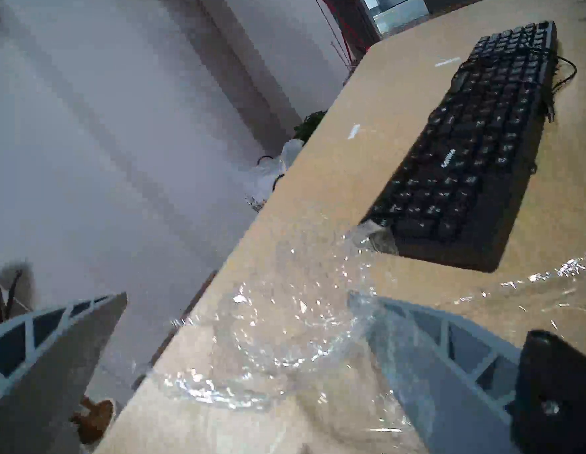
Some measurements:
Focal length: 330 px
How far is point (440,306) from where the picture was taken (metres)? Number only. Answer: 0.250
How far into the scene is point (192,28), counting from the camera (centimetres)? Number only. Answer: 204.5
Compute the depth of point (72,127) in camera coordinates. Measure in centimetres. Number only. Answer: 139.0
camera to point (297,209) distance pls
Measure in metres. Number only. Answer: 0.461
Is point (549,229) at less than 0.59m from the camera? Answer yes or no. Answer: Yes
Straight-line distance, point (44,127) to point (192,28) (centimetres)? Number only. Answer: 129.1
